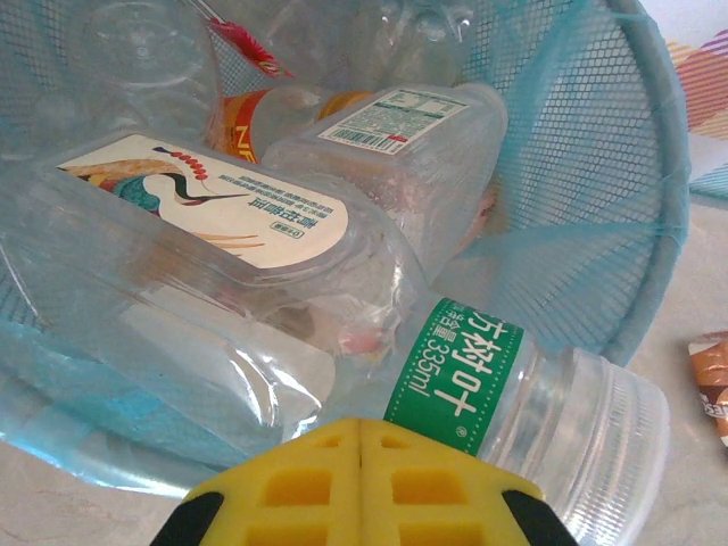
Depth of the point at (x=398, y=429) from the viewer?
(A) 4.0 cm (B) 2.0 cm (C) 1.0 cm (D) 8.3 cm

(D) 8.3 cm

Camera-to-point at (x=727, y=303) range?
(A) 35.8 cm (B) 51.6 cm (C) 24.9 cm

(B) 51.6 cm

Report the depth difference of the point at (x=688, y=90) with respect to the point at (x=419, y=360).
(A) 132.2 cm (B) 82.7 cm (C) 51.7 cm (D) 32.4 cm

(D) 32.4 cm

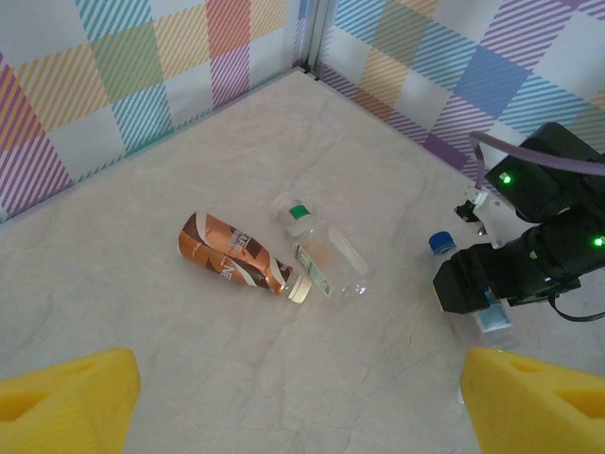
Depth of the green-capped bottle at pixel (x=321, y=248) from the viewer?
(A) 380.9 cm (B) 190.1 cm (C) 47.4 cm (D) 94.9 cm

(C) 47.4 cm

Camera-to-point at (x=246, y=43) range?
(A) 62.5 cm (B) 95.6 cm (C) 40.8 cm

(A) 62.5 cm

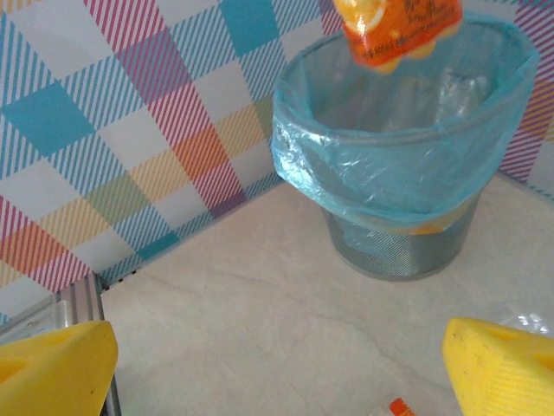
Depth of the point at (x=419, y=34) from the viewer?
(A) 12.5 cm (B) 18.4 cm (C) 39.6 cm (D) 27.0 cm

(B) 18.4 cm

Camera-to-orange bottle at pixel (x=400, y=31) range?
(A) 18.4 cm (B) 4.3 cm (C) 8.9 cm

(A) 18.4 cm

